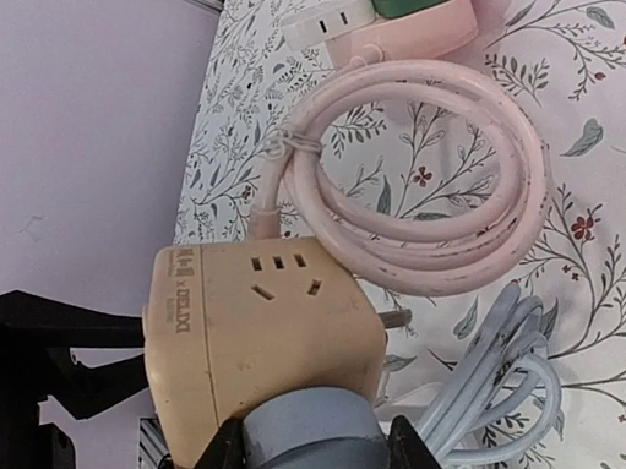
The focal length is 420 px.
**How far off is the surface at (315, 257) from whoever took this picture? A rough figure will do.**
119 millimetres from the camera.

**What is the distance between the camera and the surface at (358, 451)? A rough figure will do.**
It's roughly 79 millimetres from the lens.

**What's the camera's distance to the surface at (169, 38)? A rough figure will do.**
Depth: 630 millimetres.

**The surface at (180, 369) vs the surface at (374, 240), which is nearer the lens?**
The surface at (180, 369) is nearer the lens.

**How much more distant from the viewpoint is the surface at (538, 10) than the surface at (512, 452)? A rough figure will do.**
42 millimetres behind.

